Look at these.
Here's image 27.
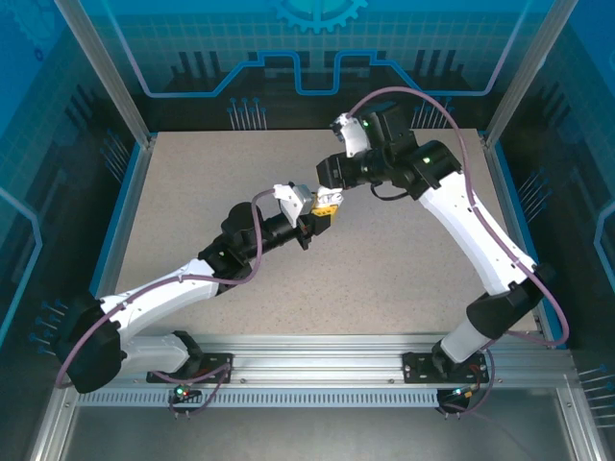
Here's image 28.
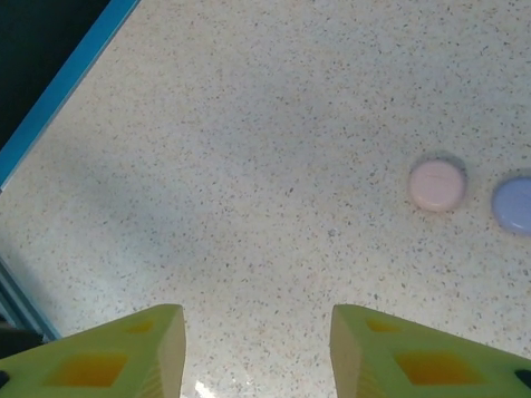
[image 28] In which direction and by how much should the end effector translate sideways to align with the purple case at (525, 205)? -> right by 22.5cm
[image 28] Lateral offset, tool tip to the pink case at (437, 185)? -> right by 16.5cm
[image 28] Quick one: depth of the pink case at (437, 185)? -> 39.1cm
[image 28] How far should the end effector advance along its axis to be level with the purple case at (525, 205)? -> 23.8cm
